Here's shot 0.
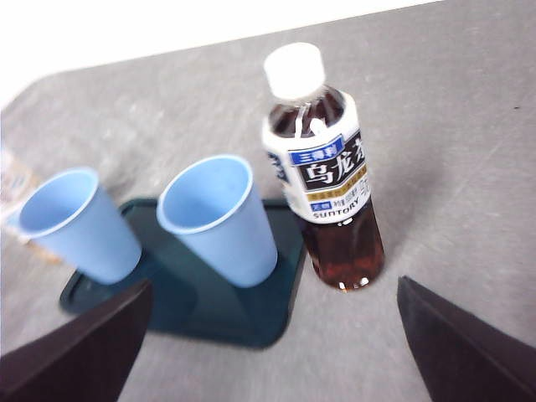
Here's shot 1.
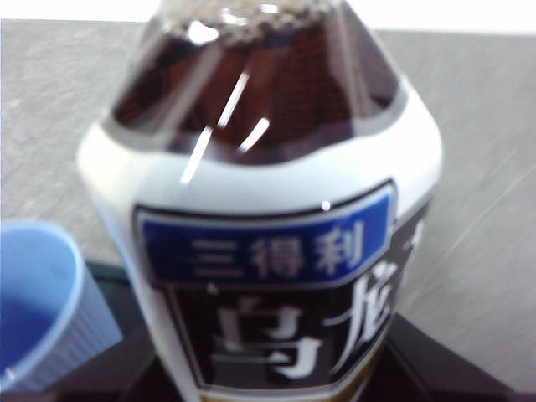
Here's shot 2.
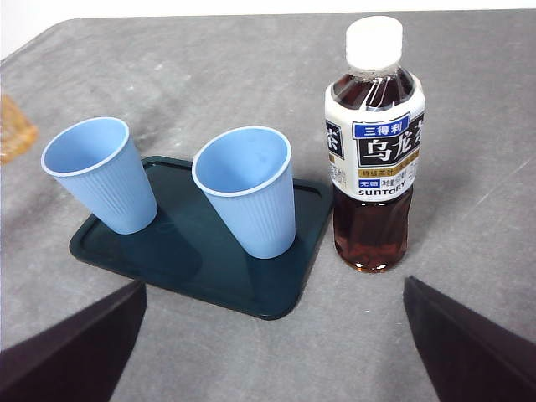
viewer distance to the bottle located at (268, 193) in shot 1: 0.054 meters
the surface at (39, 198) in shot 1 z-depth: 0.350 meters
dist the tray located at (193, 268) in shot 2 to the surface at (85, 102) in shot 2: 0.418 meters
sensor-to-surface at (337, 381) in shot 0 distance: 0.283 meters
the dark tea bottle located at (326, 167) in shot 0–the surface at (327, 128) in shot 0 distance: 0.025 meters
